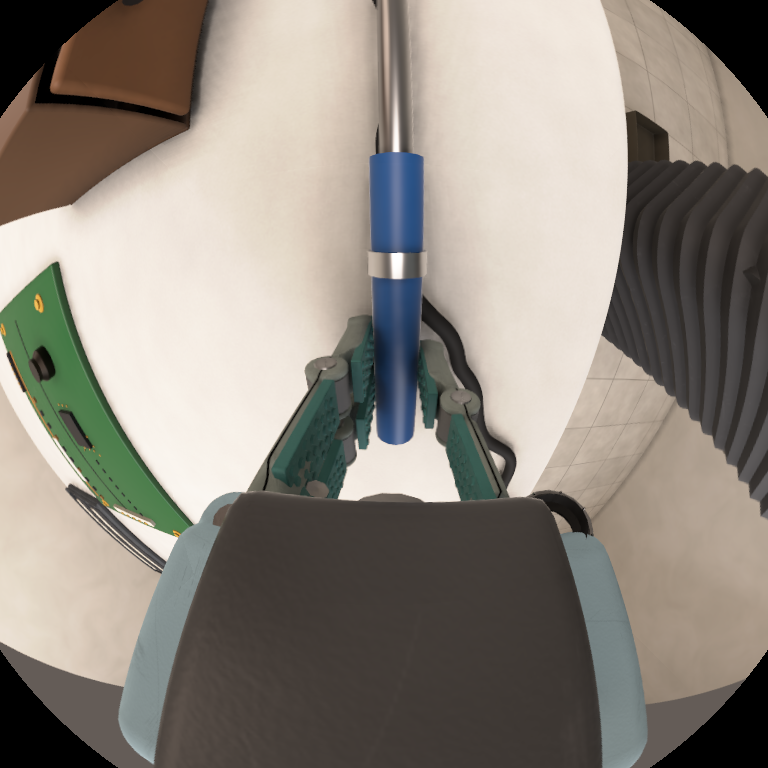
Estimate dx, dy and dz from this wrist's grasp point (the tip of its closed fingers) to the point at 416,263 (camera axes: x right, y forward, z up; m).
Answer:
(0.007, -0.031, 0.041)

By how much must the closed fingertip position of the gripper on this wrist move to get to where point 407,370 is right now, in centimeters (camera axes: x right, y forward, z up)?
(0.5, -0.4, 0.1)

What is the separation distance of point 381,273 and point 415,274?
1.3 centimetres

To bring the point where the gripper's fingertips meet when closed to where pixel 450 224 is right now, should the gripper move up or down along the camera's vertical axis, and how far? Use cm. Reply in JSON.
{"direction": "up", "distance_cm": 7.7}

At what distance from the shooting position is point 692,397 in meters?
0.263

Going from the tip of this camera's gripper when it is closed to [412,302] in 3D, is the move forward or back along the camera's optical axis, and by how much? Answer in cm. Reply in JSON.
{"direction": "back", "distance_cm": 2.0}

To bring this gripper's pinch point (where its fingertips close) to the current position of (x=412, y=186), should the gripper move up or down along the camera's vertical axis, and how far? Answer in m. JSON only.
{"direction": "up", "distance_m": 0.067}

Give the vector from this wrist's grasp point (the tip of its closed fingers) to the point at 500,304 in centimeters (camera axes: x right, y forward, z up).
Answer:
(6.2, 1.7, 4.1)

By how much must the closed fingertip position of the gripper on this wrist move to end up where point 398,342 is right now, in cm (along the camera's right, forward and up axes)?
(0.1, -1.3, 1.2)

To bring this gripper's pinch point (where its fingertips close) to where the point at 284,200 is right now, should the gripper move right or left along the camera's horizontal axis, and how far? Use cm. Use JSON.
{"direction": "left", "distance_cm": 5.8}

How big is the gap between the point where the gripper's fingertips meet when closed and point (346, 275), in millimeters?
60

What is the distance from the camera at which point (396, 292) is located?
108mm

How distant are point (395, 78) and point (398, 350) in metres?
0.121

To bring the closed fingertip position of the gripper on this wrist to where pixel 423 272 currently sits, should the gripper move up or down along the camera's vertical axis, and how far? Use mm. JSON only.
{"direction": "up", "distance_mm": 39}

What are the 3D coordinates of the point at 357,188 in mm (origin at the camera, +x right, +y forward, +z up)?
(-13, 118, 98)

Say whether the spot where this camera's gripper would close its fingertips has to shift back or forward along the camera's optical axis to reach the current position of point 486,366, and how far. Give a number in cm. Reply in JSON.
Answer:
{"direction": "forward", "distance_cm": 4.0}

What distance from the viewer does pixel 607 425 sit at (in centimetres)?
118.6

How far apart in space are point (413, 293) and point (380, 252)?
22mm

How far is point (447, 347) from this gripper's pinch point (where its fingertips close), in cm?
4.3

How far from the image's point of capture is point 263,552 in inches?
0.70
